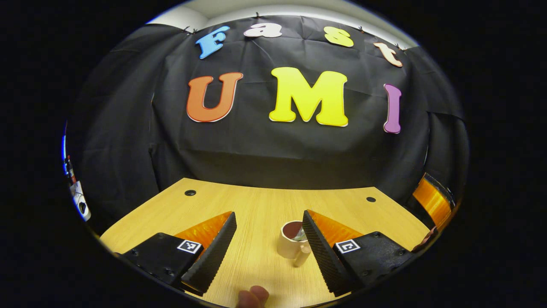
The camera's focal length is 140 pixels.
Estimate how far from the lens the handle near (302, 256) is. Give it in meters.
0.195 meters
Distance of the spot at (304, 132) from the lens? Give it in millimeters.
537 millimeters
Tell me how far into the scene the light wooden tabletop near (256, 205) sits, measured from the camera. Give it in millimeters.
444 millimeters
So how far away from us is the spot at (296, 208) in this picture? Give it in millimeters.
437 millimeters
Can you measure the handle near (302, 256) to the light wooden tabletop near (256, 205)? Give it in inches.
10.8 inches
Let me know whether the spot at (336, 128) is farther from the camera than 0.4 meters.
Yep
